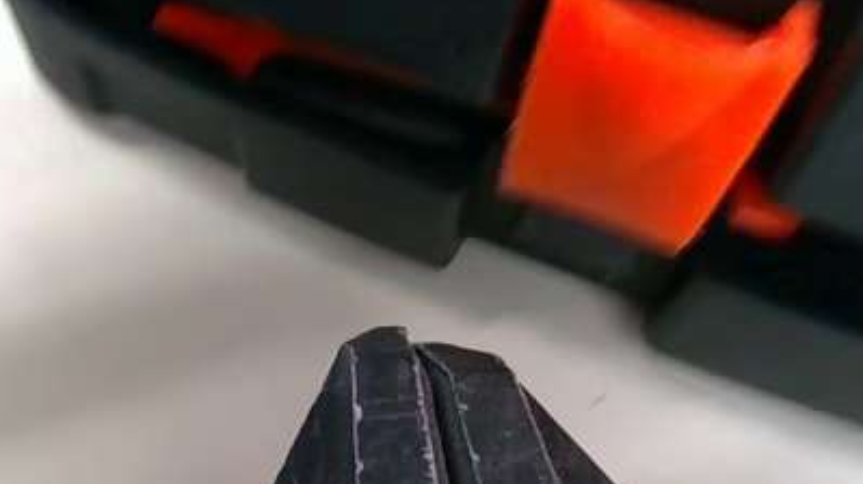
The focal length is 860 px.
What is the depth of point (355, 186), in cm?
14.1
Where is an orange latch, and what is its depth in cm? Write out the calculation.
Pixel: (649, 104)
Edges: (533, 63), (762, 134)
Apparent size = sqrt((762 - 533)^2 + (134 - 63)^2) = 240 px
Real size ≈ 2.5 cm
Depth = focal length * real size / apparent size = 860 * 2.5 / 240 = 9.0 cm
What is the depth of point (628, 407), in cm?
14.0
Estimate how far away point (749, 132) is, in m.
0.090
